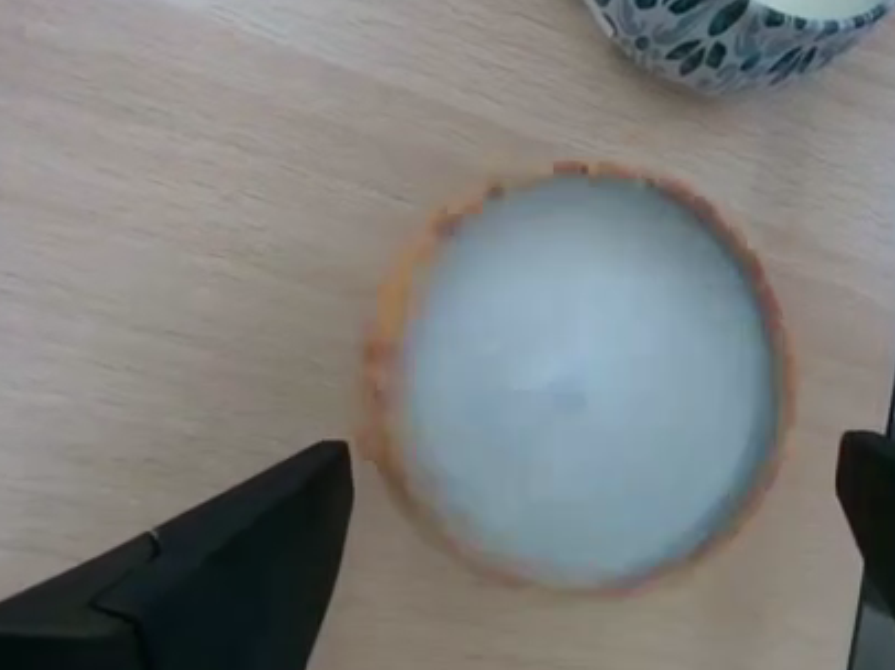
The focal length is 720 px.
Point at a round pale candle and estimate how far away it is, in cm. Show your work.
Location: (572, 382)
Opposite edges: (566, 589), (588, 167)
Size in the image = √((588 - 566)² + (589 - 167)²) = 423 px
True size ≈ 7.8 cm
Distance from the camera = focal length × true size / size in the image = 720 × 7.8 / 423 = 13.3 cm
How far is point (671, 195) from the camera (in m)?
0.14
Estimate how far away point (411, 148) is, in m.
0.13
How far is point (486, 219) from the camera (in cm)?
12.8
